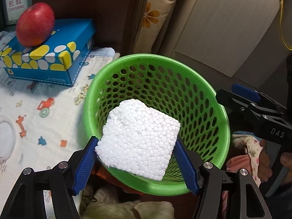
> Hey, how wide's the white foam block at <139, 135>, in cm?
A gripper closing on the white foam block at <139, 135> needs an opening of about 6.1 centimeters.
